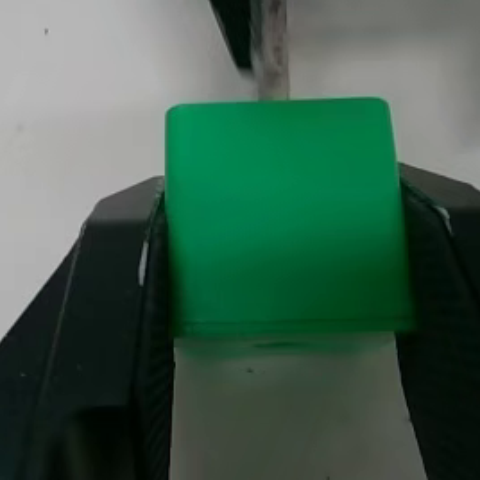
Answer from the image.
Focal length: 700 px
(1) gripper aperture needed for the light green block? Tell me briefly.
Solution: About 2.7 centimetres across.
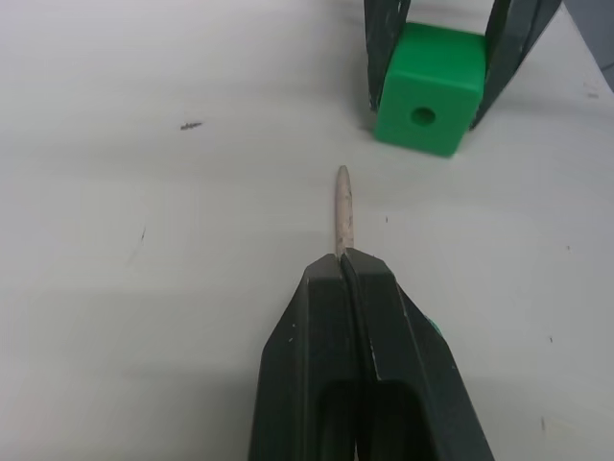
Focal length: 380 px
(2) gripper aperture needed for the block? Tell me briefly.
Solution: About 2.8 centimetres across.
